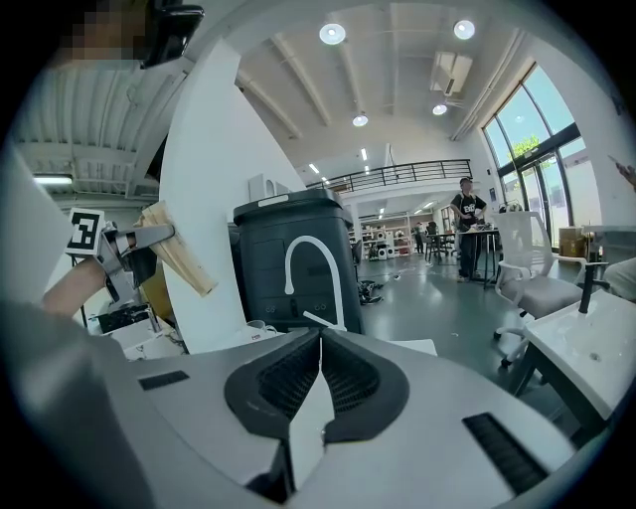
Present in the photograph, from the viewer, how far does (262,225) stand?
24.42 inches

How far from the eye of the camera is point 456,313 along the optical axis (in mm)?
1171

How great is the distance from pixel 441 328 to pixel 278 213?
1576mm

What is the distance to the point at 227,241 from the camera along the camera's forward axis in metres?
0.596

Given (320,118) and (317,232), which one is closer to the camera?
(317,232)

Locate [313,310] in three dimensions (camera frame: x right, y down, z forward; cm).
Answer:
(-3.4, 23.9, 63.0)

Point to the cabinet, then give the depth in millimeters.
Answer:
(261, 278), 653 millimeters

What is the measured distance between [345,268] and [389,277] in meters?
2.522

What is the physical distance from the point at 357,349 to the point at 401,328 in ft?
4.989

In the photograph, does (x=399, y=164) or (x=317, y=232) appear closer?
(x=317, y=232)

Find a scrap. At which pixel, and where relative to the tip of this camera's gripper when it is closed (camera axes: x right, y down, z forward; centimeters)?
(183, 261), offset (-25.0, -4.2, 11.5)

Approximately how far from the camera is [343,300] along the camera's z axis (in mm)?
634

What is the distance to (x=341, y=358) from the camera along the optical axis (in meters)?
0.078

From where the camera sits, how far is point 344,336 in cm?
8.8

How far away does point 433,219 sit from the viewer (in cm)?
450.7

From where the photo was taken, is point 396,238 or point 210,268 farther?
point 396,238

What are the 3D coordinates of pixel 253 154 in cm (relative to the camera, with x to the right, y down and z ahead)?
(-103.0, -154.9, 192.7)

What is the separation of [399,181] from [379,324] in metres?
5.176

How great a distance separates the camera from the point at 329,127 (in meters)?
4.691
